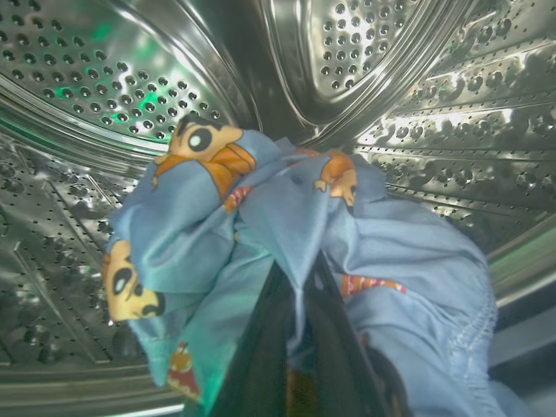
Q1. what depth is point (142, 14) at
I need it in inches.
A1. 8.6

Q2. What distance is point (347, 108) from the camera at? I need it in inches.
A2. 12.4

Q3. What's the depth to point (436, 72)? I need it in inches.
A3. 9.6

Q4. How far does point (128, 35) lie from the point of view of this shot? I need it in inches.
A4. 9.1

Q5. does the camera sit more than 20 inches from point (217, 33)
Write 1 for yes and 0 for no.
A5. 0

